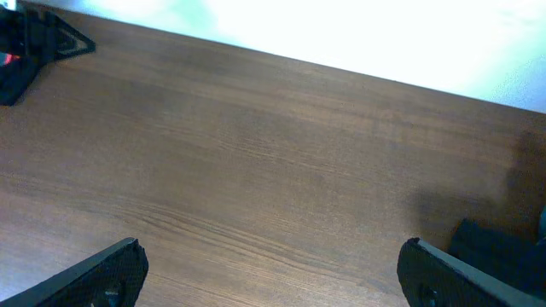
**Question:** What is the depth value of the spot at pixel column 88, row 187?
**Answer:** About 49cm

**Question:** What is the depth value of the spot at pixel column 34, row 280?
**Answer:** About 43cm

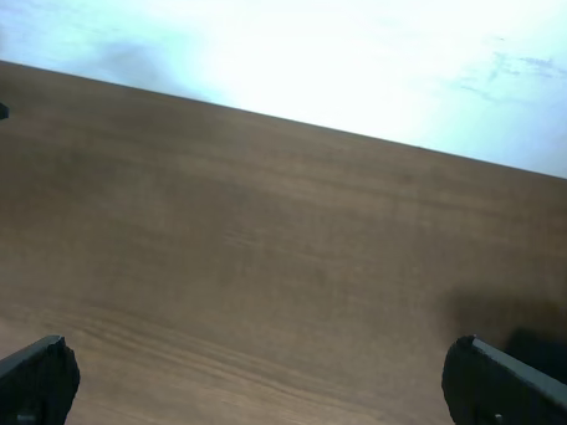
**Question:** What is the depth value of the spot at pixel column 64, row 163?
**Answer:** About 61cm

**Question:** What is the depth value of the spot at pixel column 389, row 129?
**Answer:** About 67cm

